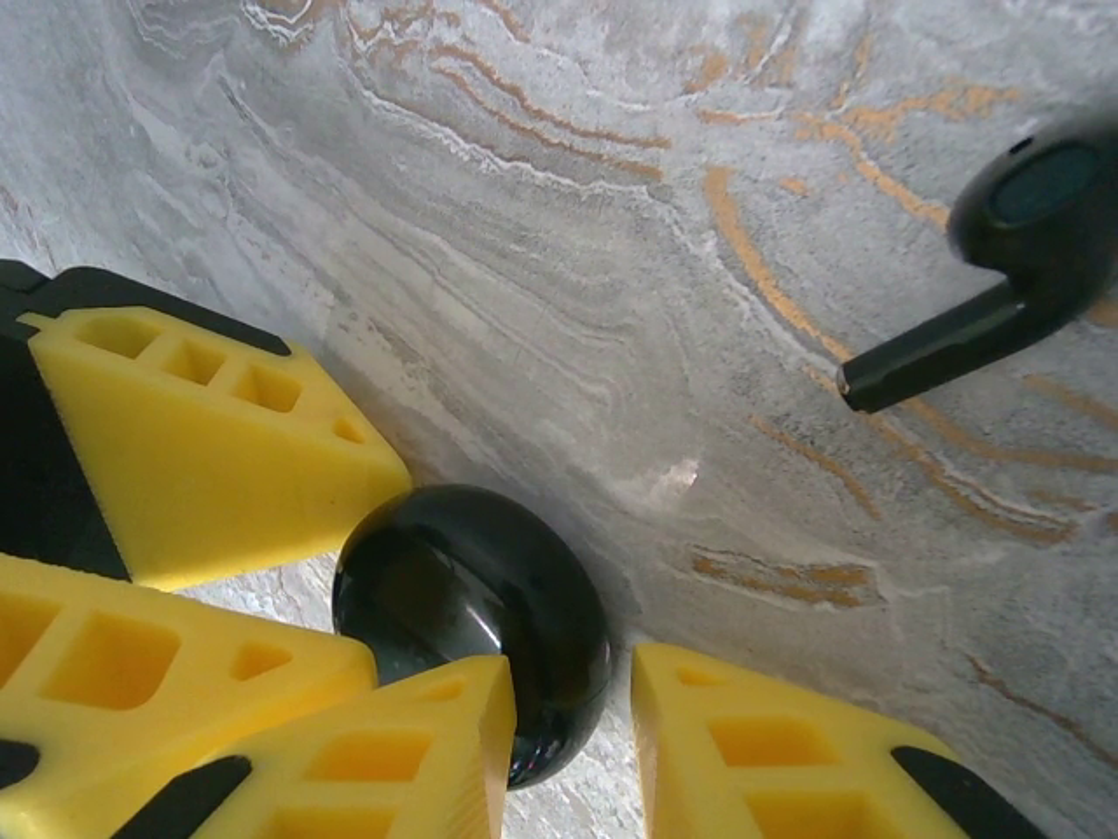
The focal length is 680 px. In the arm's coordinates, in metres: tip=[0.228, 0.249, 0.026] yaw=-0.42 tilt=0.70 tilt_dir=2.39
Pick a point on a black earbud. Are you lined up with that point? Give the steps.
Black earbud: at (1035, 219)
Spot straight below the gripper: (569, 678)
Offset right in the image ≈ 0.047 m
Offset up in the image ≈ 0.058 m
Image right, in the arm's axes = (cos(yaw), sin(yaw)) = (cos(-0.42), sin(-0.42)) = (0.913, -0.408)
Image up, in the arm's axes = (-sin(yaw), cos(yaw)) = (0.408, 0.913)
Move = offset right * image right + offset up * image up = 0.047 * (0.913, -0.408) + 0.058 * (0.408, 0.913) = (0.067, 0.034) m
New position = tip + move = (0.228, 0.249) + (0.067, 0.034) = (0.295, 0.283) m
Distance to move = sqrt(0.067^2 + 0.034^2) = 0.075 m
Lined up (within 0.02 m)? 0.075 >= 0.02, so no
